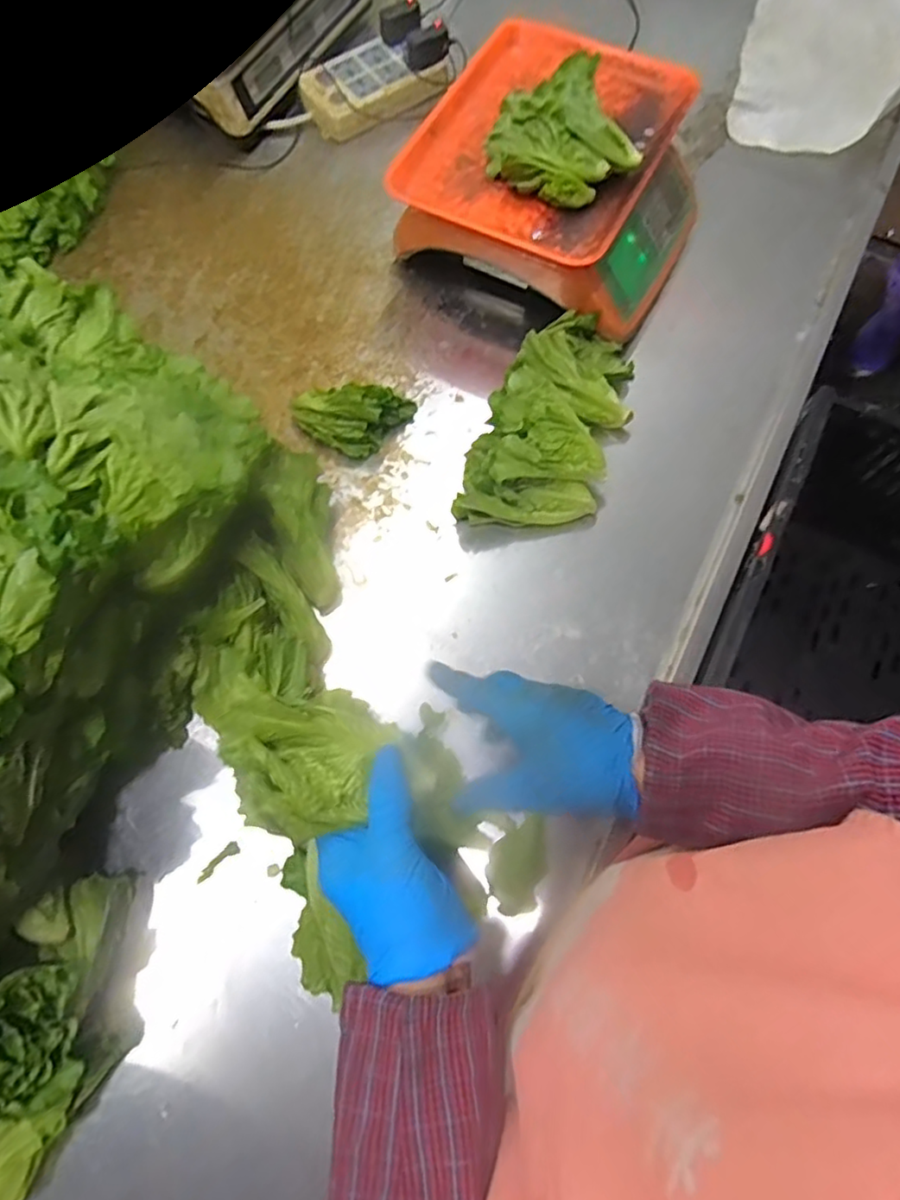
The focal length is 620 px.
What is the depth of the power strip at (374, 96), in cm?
80.1
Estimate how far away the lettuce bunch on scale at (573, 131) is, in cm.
59.1
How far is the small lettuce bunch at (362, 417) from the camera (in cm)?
63.5
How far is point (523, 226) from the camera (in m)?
0.615
